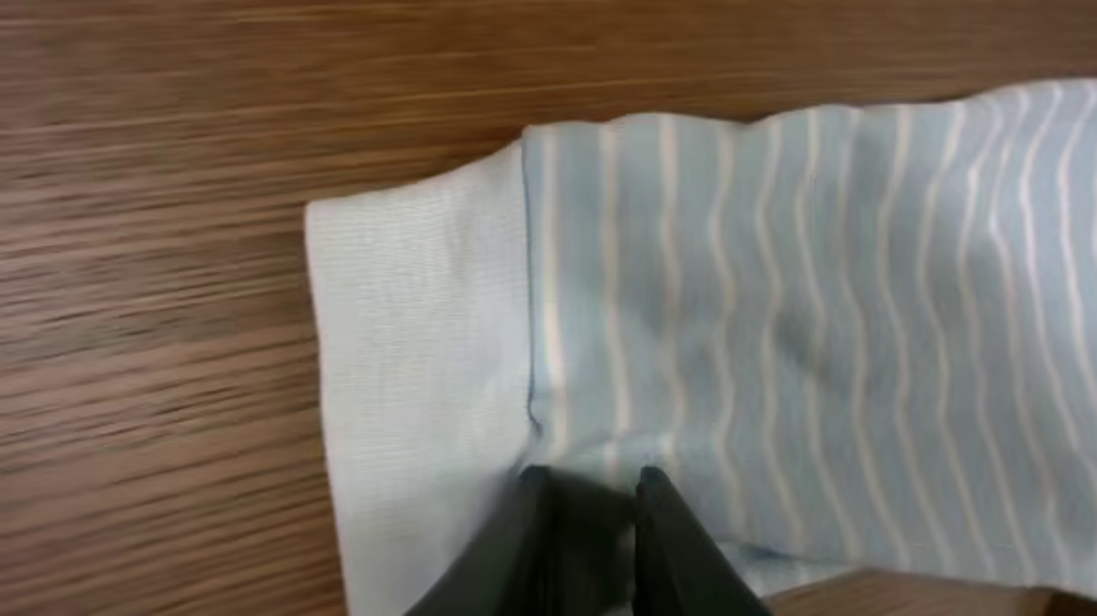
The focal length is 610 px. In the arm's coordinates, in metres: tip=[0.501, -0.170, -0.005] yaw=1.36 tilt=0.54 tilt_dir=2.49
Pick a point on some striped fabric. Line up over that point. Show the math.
Striped fabric: at (863, 293)
Spot straight below the gripper: (591, 496)
Gap right in the picture ≈ 0.055 m
Gap up in the picture ≈ 0.033 m
Picture right, in the arm's axes = (cos(yaw), sin(yaw)) = (cos(1.36), sin(1.36)) = (0.209, 0.978)
Picture up, in the arm's axes = (-sin(yaw), cos(yaw)) = (-0.978, 0.209)
Move = gap right × picture right + gap up × picture up = 0.055 × (0.209, 0.978) + 0.033 × (-0.978, 0.209) = (-0.021, 0.061) m
Target = tip + move = (0.501, -0.170) + (-0.021, 0.061) = (0.480, -0.109) m
Length of the move = √((-0.021)² + 0.061²) = 0.065 m
Already lined up (within 0.02 m)? 0.065 ≥ 0.02, so no
